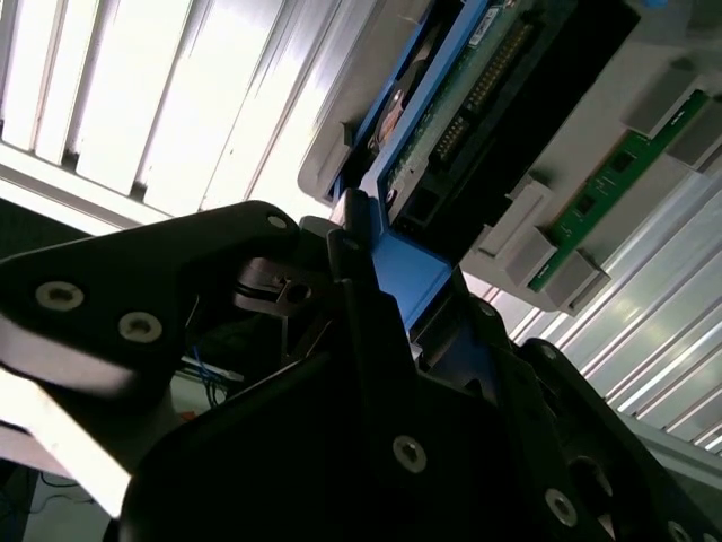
- So which is further, the disk near column 463, row 102 or the surface at column 49, row 311?
= disk near column 463, row 102
- So which is further, the surface at column 700, row 264 or the surface at column 103, row 141?
= surface at column 700, row 264
- So which is further, the surface at column 182, row 185 or the surface at column 147, row 36?
= surface at column 182, row 185
- How far away does the surface at column 539, row 427 sit from the point where this was shot? Measure in m. Roughly is fine. Number only.
= 0.08
- I'd like the distance from the camera to the surface at column 579, row 517. Measure in m. Roughly is fine. Number only.
= 0.07
- Distance of the surface at column 700, row 264 relative to the disk near column 463, row 102? Measure in m. Roughly is fine. Number only.
= 0.30
